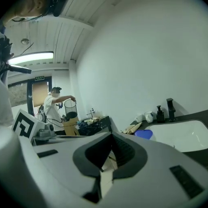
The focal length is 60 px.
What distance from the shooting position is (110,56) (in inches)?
28.09

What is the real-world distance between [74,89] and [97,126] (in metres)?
1.435

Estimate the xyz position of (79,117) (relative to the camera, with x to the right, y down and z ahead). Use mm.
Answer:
(-712, 390, 1716)

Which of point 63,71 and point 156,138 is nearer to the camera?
point 156,138

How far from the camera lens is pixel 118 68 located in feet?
2.187

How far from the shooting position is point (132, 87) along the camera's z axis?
0.581 meters

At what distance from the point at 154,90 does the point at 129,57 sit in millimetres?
428

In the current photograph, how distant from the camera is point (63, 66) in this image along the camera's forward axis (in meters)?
1.787

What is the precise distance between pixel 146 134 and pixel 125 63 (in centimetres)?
69.1

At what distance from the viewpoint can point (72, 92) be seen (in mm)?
1798

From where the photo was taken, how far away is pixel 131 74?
0.561 meters

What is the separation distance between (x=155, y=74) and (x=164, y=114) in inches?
14.10

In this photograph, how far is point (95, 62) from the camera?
0.982 m

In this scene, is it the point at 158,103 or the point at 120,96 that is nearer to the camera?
the point at 158,103

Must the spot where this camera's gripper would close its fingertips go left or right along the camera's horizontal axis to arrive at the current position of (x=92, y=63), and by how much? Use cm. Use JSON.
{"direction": "left", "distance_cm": 23.6}

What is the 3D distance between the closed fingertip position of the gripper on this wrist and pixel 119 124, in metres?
0.799

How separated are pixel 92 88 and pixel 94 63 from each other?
0.485 metres

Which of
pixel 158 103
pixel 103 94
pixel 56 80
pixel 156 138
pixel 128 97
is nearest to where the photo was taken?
pixel 156 138

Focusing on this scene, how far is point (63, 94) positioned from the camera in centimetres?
182.9

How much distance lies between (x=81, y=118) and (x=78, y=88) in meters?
0.888

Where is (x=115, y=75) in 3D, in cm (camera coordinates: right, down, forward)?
(14.4, -36.3, 71.0)

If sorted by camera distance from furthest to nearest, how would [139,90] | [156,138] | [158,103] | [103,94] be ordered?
[103,94] → [139,90] → [158,103] → [156,138]

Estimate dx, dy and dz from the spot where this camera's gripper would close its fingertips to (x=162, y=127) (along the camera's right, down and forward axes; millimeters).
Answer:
(435, 132, 221)

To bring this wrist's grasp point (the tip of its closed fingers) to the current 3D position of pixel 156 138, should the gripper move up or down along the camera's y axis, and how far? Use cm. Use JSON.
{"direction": "down", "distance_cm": 19.0}

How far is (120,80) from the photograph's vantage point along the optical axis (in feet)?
2.238

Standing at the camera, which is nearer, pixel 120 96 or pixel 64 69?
pixel 120 96

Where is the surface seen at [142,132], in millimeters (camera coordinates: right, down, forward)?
(224, 174, 299)
